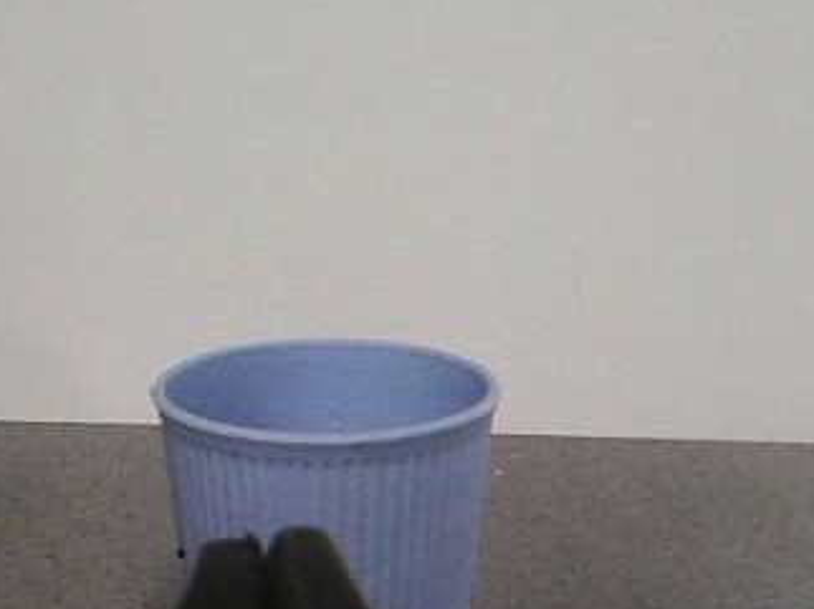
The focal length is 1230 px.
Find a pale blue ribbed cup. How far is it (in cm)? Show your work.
Position in the image: (360, 440)
Opposite edges: (173, 491), (479, 529)
Size in pixels = √((479 - 173)² + (529 - 491)²) = 308 px
True size ≈ 7.0 cm
Distance from the camera = focal length × true size / size in pixels = 1230 × 7.0 / 308 = 28.0 cm
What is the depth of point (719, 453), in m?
0.550
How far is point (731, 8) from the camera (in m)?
0.540
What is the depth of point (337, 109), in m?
0.572
